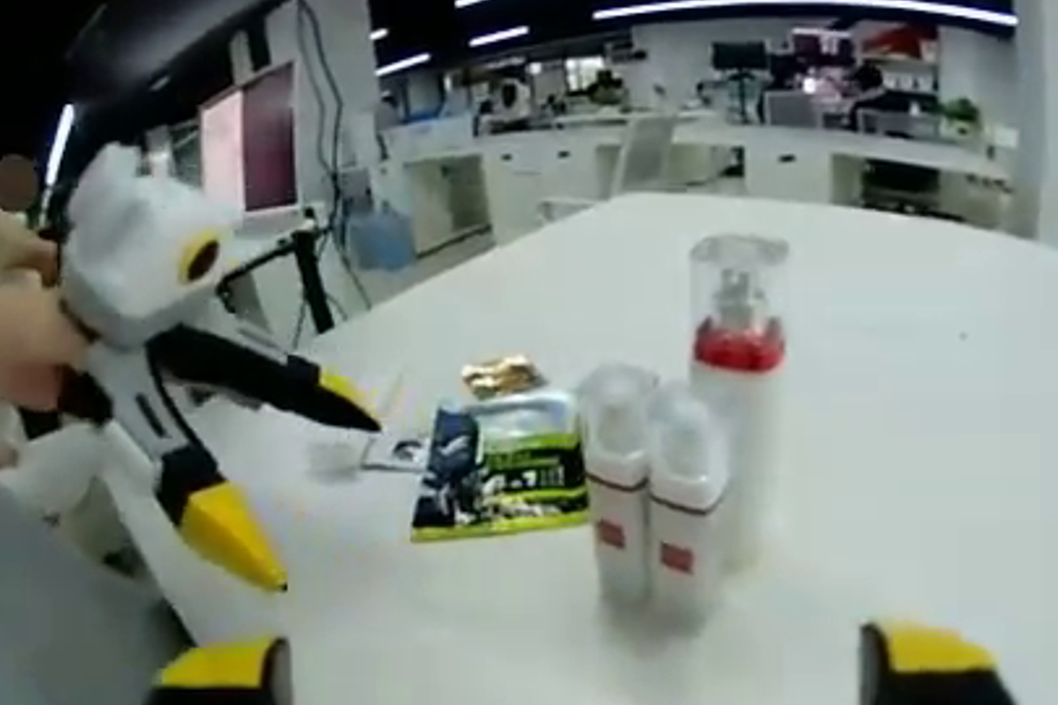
So how far away from us is the short bottle seen at (688, 437) in this picture?
a. 20.1 cm
b. 6.9 cm
c. 34.2 cm
d. 11.8 cm
a

How far off is the short bottle seen at (688, 437) from the tall bottle seen at (740, 343)?
a. 17.4 cm
b. 9.2 cm
c. 4.9 cm
c

Planning a pinch grasp on the short bottle seen at (688, 437): how wide is it?
a. 0.8 cm
b. 5.4 cm
c. 2.9 cm
d. 1.6 cm
c

Camera-to-gold packet range?
a. 25.4 cm
b. 49.2 cm
c. 95.2 cm
b

